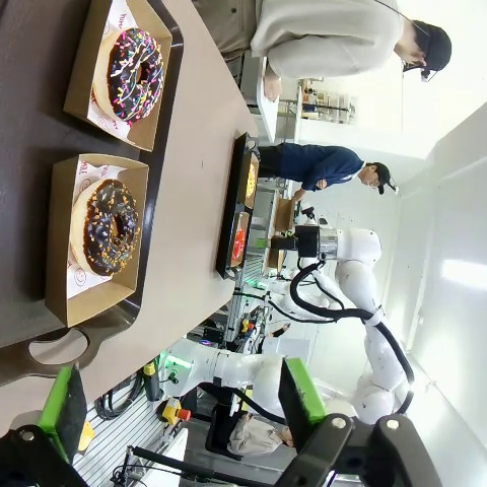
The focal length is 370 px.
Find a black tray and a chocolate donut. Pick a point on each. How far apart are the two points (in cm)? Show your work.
Black tray: pixel (233, 207), depth ≈ 90.5 cm
Chocolate donut: pixel (106, 230), depth ≈ 32.6 cm
Difference in the image plane ≈ 19.5 cm
Depth difference = 90.5 - 32.6 = 57.9 cm
Distance = sqrt(difference in the image plane^2 + depth difference^2) = sqrt(19.5^2 + 57.9^2) = 61.1 cm
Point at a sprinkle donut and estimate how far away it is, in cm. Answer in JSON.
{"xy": [128, 80], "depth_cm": 30.4}
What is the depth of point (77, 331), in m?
0.362
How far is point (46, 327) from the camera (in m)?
0.317
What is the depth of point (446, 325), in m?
2.834
